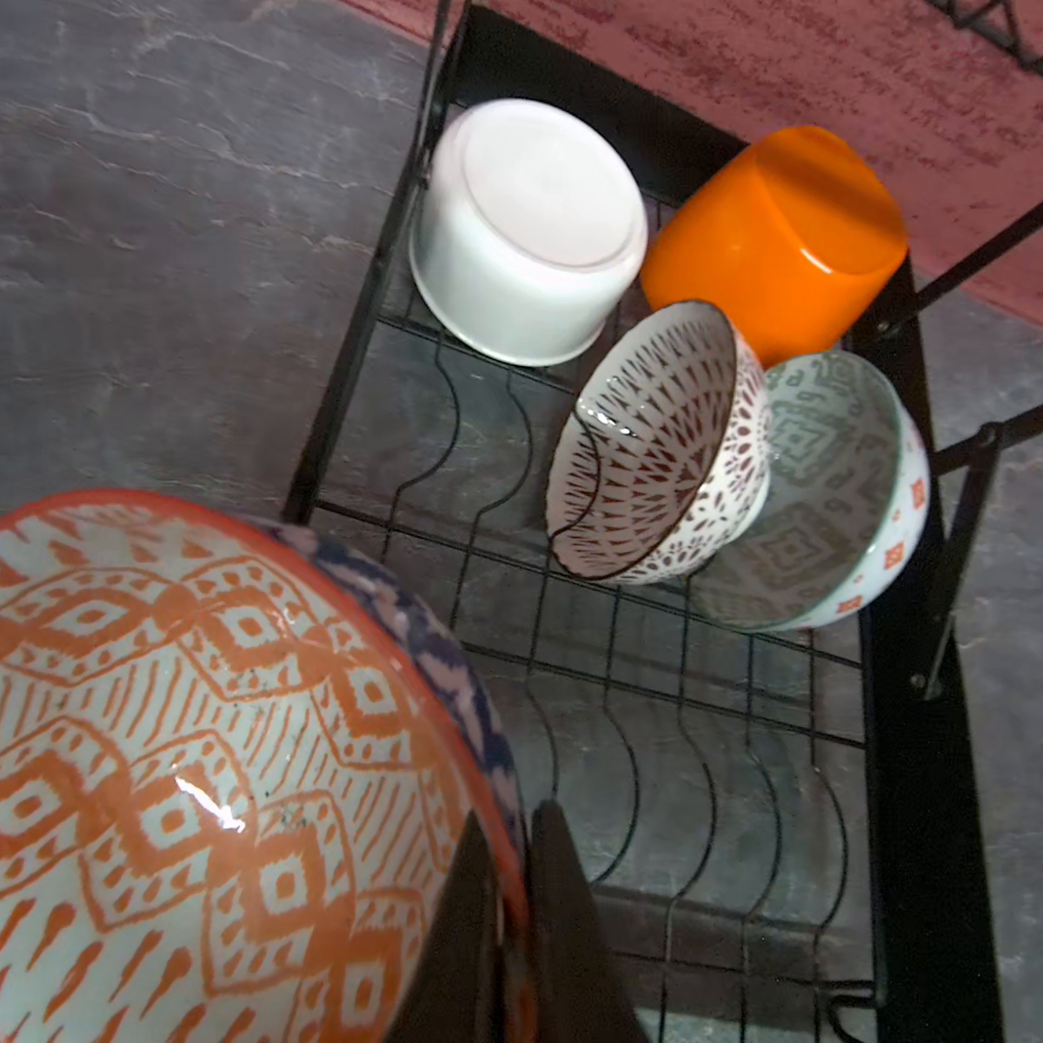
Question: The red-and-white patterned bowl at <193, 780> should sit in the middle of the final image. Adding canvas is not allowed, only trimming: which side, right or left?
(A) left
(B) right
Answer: B

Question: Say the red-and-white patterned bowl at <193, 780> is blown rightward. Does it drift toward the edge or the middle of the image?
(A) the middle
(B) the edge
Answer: A

